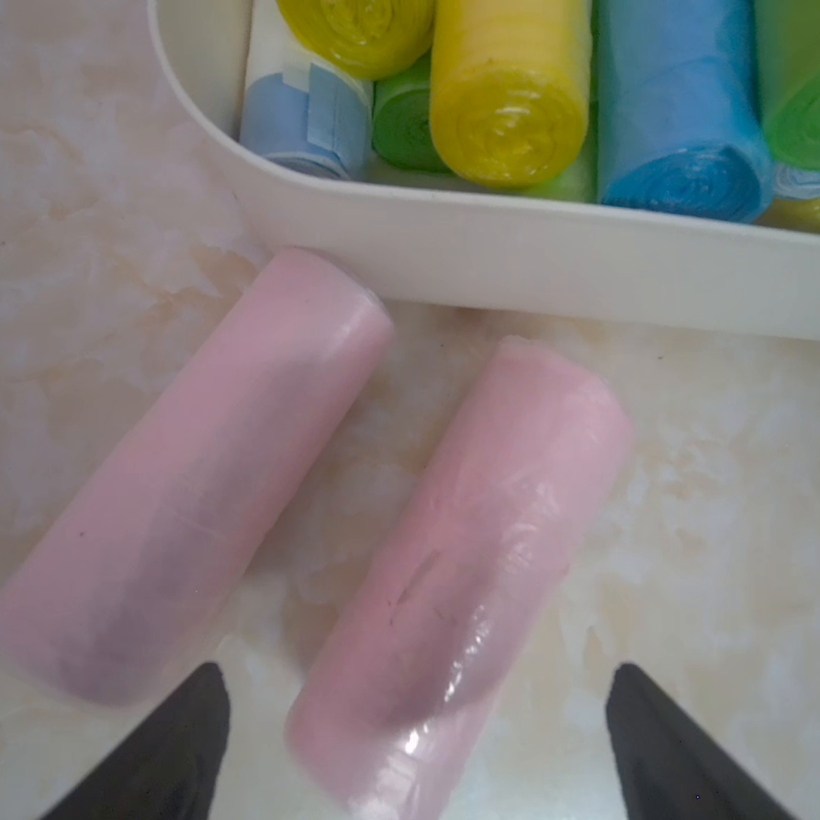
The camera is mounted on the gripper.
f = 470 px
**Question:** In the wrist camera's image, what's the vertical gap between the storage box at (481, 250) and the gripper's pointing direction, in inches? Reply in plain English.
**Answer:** In the gripper frame, the vertical correction needed to align with the storage box is 2.7 inches up.

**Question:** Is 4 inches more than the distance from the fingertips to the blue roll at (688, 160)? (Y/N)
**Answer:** N.

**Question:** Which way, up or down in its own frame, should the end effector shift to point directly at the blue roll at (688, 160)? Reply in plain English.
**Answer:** In the gripper's own frame, the vertical direction toward the blue roll at (688, 160) is up.

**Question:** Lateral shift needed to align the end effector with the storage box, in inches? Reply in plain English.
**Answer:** Laterally, the storage box lies away from the gripper tips by 0.7 inches to the right.

